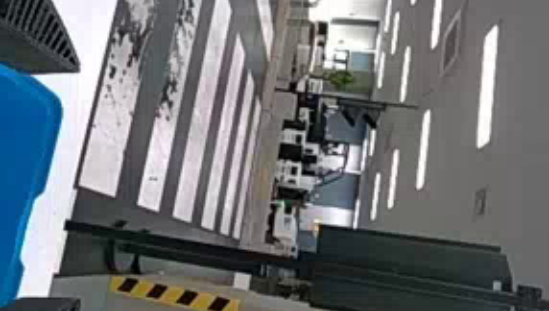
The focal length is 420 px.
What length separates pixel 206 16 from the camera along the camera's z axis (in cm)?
359.9

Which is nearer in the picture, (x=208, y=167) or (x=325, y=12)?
(x=208, y=167)

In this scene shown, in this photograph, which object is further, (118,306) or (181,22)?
(181,22)

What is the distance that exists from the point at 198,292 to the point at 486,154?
3.340 metres

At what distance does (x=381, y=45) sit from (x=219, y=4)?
6653mm

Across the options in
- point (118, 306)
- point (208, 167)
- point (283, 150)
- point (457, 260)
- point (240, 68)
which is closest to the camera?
point (457, 260)

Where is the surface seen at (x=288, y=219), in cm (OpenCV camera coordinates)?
(30.7, 148.4, 959.1)

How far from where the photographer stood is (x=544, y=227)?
3103mm

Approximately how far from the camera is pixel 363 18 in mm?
9801

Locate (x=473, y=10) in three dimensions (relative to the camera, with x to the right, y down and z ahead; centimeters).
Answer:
(245.0, -179.8, 559.2)

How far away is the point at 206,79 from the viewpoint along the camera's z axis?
3.810m

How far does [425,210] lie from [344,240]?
16.241 feet

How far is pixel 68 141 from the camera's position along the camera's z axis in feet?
2.074

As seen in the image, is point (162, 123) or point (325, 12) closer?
point (162, 123)

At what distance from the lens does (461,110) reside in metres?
5.435

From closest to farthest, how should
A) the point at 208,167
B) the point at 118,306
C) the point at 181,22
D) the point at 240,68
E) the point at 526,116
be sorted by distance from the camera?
the point at 118,306 < the point at 181,22 < the point at 526,116 < the point at 208,167 < the point at 240,68

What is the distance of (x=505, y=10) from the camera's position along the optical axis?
14.963 feet

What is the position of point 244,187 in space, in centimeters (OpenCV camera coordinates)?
(-47.8, 49.9, 648.7)

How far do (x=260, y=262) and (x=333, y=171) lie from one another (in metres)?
9.389

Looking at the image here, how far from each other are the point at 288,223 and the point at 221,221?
4.605m

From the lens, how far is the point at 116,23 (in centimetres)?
214.4

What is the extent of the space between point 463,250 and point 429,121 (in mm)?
5596

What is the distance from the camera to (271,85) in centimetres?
716.1
